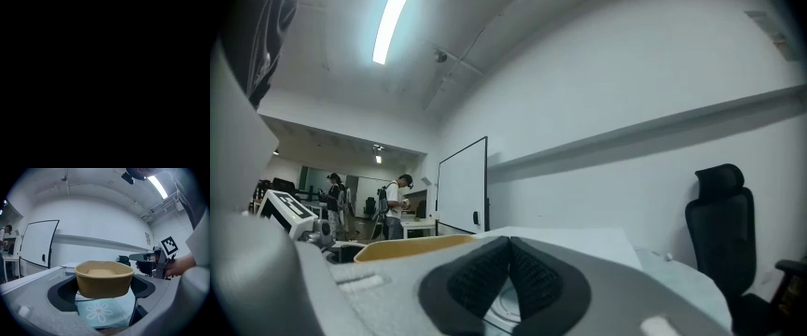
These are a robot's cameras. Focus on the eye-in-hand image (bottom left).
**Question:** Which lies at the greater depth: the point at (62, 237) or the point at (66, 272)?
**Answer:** The point at (62, 237) lies farther out.

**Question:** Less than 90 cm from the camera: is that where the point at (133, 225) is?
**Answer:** No

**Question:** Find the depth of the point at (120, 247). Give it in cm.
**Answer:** Approximately 134.2 cm.

